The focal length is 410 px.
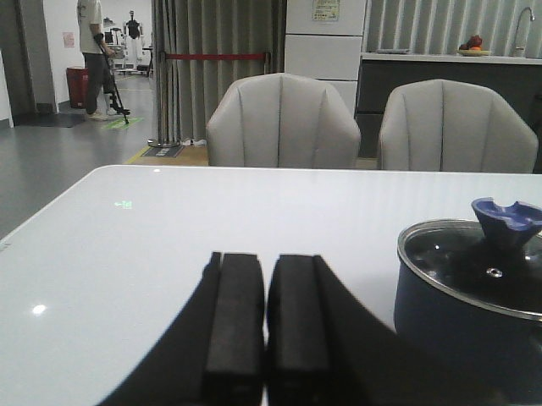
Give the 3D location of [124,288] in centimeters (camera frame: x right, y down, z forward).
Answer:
(-16.4, 11.5, 46.4)

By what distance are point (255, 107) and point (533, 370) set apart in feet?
3.70

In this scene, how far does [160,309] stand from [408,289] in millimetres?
245

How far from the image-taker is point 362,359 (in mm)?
67

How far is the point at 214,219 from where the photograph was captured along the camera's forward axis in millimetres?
648

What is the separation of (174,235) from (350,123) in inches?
32.39

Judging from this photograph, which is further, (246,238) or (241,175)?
(241,175)

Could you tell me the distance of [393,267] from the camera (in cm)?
52.4

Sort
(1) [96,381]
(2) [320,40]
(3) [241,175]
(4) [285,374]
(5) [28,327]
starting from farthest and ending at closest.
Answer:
(2) [320,40] > (3) [241,175] > (5) [28,327] > (1) [96,381] > (4) [285,374]

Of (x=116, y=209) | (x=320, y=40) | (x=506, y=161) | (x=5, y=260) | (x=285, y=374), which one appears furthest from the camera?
(x=320, y=40)

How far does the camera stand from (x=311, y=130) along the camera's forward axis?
1.33 metres

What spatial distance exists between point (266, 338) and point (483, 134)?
1.39 meters

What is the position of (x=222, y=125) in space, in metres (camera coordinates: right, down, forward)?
(-0.151, -0.179, 1.268)

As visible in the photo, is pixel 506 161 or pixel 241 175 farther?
pixel 506 161

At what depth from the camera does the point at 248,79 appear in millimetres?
1371

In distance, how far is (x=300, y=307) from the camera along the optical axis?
8.9cm

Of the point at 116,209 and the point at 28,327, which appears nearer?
the point at 28,327

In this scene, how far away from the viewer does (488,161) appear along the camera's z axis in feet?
4.26

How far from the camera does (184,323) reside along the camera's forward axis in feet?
0.26

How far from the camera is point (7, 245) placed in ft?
1.75

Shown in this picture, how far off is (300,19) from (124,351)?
9.454 feet

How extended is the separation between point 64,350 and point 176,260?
0.17 metres

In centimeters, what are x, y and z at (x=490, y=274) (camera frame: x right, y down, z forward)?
(17.2, 7.1, 32.8)
